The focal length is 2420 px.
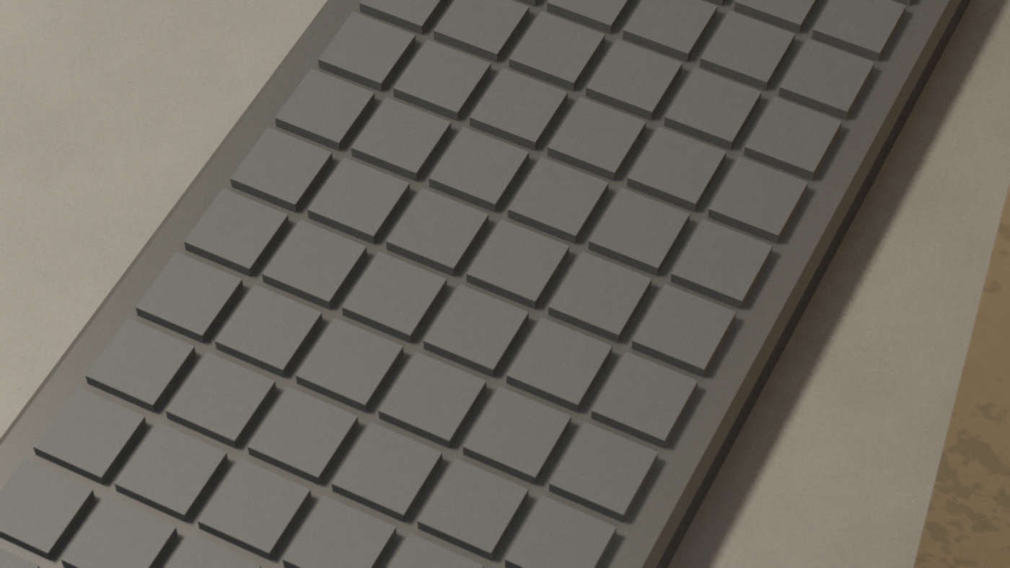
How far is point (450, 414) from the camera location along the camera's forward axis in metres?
0.481

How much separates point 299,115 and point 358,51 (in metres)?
0.022

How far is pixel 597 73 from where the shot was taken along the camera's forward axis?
533 millimetres

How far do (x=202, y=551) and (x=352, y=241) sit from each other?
0.079 metres

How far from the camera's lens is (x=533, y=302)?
0.497 meters

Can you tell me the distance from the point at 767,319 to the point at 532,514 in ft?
0.224

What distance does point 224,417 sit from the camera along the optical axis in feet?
1.577

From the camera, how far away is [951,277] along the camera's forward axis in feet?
1.707

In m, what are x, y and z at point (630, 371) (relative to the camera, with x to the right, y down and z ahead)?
(0.025, 0.018, 0.486)

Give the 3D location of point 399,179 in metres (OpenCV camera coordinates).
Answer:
(-0.023, -0.022, 0.516)

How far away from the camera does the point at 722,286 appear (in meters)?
0.499

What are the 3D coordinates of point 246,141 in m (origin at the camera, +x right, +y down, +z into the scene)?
(-0.056, -0.031, 0.527)

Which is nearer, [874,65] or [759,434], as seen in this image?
[759,434]

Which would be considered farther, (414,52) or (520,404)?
(414,52)

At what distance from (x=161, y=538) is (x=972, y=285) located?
18.2 centimetres

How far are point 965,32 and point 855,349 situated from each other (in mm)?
96

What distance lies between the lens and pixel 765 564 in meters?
0.479

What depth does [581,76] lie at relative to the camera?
53.6 cm

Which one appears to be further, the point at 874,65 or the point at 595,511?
the point at 874,65

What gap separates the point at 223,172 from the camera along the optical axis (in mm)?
522

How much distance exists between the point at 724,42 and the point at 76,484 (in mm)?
175
